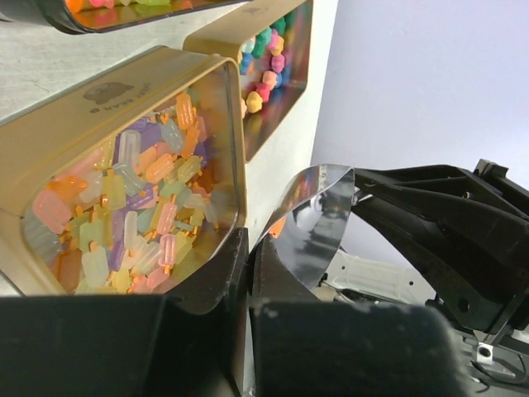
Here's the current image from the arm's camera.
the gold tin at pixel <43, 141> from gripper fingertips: 10.3 centimeters
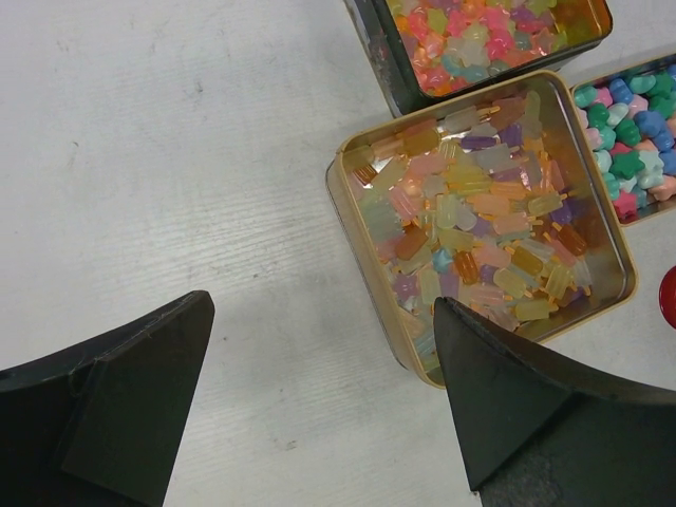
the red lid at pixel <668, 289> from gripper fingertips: 37.1 centimeters
